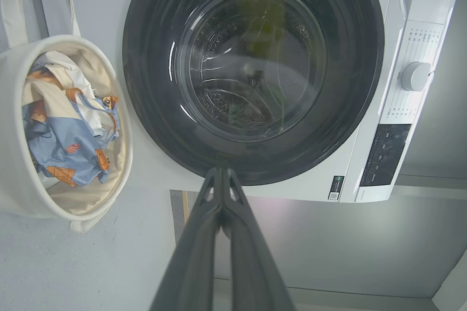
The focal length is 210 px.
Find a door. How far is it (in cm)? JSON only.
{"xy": [341, 108], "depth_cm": 40.6}
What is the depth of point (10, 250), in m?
0.434
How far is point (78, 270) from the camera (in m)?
0.643
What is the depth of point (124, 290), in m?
0.915
